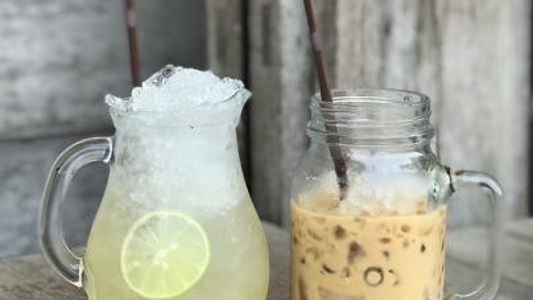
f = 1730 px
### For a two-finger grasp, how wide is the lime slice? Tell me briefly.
Maybe 4.5 cm.

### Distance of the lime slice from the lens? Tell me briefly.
About 84.2 cm.

